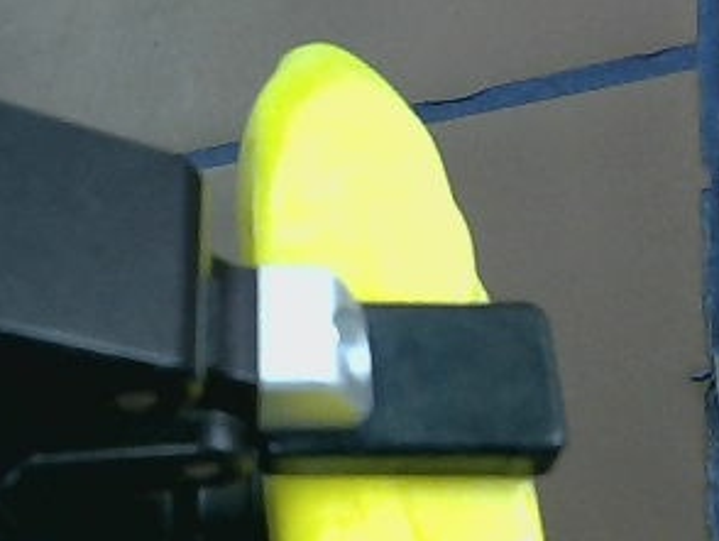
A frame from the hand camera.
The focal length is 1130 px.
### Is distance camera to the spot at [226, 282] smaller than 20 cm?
yes

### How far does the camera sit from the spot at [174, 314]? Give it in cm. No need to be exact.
About 11 cm from the camera.

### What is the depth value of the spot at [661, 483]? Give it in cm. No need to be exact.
Around 36 cm.

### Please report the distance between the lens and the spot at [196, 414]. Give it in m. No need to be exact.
It's about 0.12 m away.

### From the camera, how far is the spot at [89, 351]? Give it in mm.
It's 108 mm away.

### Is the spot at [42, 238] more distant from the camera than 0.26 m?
no

